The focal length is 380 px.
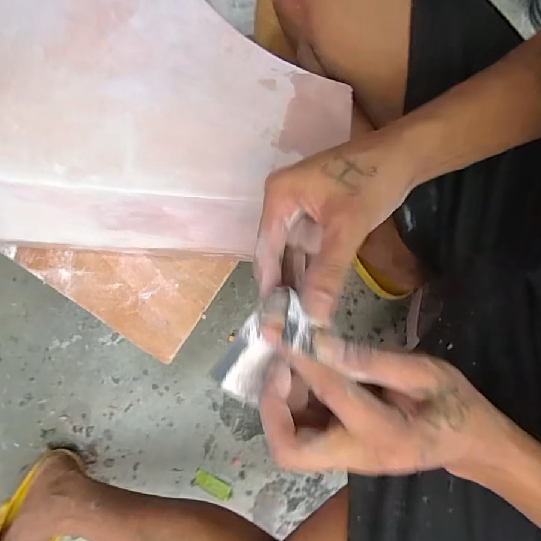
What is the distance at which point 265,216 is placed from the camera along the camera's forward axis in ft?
0.785

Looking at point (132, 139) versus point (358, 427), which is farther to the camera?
point (132, 139)

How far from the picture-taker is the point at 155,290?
1.462ft

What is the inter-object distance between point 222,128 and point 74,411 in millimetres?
594

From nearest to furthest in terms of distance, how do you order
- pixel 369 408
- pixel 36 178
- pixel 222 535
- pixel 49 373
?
pixel 369 408, pixel 36 178, pixel 222 535, pixel 49 373

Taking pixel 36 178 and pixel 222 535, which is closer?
pixel 36 178

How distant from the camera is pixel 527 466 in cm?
23.2

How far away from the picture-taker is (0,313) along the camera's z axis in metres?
0.721

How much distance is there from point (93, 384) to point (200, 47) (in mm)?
591

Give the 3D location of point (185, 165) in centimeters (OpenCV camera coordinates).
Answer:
(-7.5, -9.2, 33.1)

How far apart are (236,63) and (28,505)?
2.189 ft

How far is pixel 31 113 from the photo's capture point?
1.136ft

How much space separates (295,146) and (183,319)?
237mm

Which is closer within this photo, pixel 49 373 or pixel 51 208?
pixel 51 208

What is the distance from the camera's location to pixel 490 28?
1.144 feet

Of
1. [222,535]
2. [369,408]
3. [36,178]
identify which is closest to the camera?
[369,408]

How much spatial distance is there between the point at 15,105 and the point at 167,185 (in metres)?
0.167

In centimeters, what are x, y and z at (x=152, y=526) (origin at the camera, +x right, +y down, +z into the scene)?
(-14.7, 31.9, 46.8)

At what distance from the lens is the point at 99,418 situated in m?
0.670

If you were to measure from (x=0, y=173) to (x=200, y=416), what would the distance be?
492 mm

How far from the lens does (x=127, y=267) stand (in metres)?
0.453

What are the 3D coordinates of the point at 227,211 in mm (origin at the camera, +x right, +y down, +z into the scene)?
(-39, -53, 337)

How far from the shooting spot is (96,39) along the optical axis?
0.358 meters
